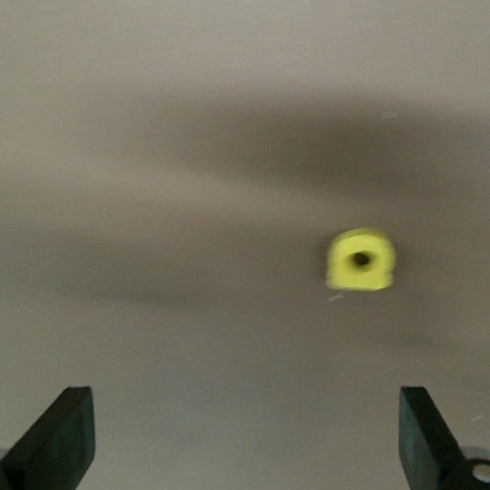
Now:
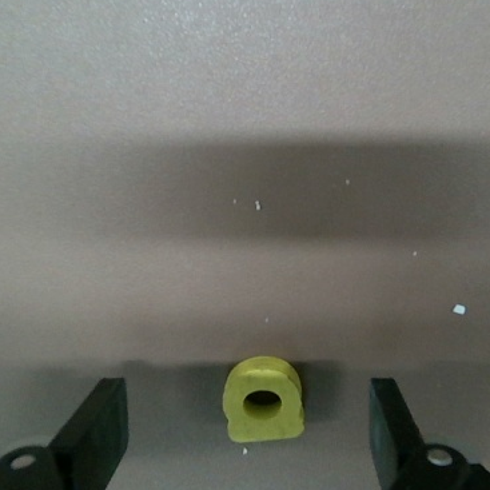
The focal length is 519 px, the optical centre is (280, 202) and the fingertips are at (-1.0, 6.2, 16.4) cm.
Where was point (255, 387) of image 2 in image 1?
[359, 248]
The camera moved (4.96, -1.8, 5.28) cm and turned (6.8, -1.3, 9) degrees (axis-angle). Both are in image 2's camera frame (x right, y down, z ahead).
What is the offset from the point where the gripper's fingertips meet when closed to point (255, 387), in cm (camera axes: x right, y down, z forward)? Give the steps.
Match in image 1: (359, 248)
Lens distortion: small
Corrected for the turn = (359, 248) rotated by (-6.8, 1.3, -9) degrees = (384, 297)
Shift in x = 384 − 255 = 129 px
Pixels from centre = 384 − 280 = 104 px
Depth = (focal length × move right − pixels from centre × move ahead) ÷ shift = (519 × 4.96 − 104 × 5.28) ÷ 129 = (2574.24 − 549.12) ÷ 129 = 2025.12 ÷ 129 = 15.7 cm
Right of the camera = (x − centre x) × depth ÷ focal length = (255 − 280) × 15.7 ÷ 519 = -0.8 cm
Down from the camera = (y − centre y) × depth ÷ focal length = (387 − 202) × 15.7 ÷ 519 = 5.6 cm
From the fingertips = (right, down, depth) − fingertips = (-0.8, 5.6, 15.7) − (-1.0, 6.2, 16.4) = (0.2, -0.6, -0.7) cm
If I closed now, would that point be between the fingertips? yes
